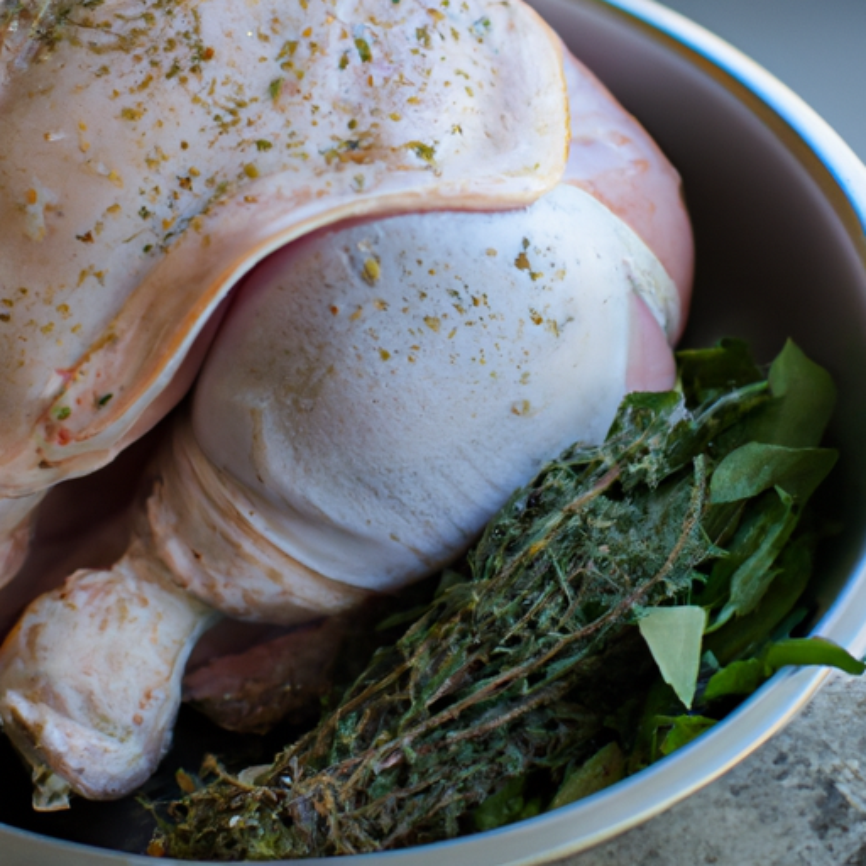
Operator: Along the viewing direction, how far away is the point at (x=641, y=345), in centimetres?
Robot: It's about 41.0 cm away.
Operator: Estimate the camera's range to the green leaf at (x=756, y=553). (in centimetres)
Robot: It's about 38.5 cm away.
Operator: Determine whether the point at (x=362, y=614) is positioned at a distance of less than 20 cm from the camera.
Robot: No
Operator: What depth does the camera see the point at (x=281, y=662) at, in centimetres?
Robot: It's roughly 43.5 cm from the lens.
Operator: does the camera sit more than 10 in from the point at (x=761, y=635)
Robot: Yes
